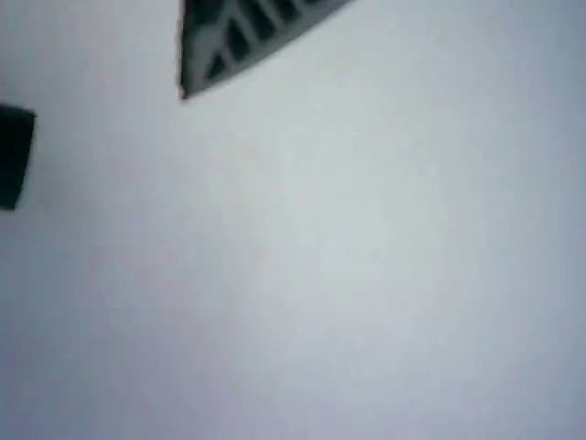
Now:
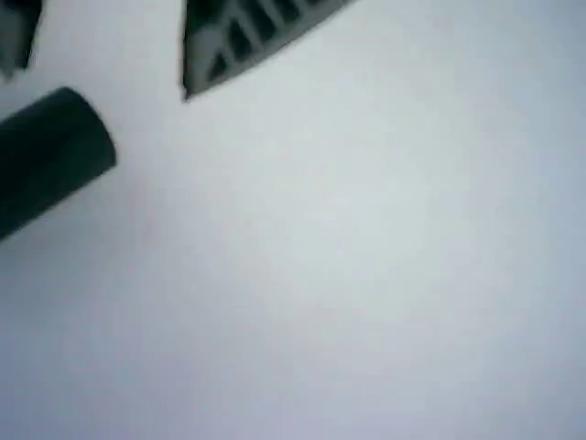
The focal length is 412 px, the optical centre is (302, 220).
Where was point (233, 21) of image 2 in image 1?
on the gripper
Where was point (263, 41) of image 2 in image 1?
on the gripper
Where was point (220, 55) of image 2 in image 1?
on the gripper
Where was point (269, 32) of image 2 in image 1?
on the gripper
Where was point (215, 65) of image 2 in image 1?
on the gripper
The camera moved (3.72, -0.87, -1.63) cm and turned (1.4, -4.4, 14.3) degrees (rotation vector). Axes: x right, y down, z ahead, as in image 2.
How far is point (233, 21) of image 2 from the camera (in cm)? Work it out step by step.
Match in image 1: it moves with the camera, so can't triangulate
Depth ≈ 6.9 cm
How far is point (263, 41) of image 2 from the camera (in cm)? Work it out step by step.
Match in image 1: it moves with the camera, so can't triangulate
Depth ≈ 7.2 cm
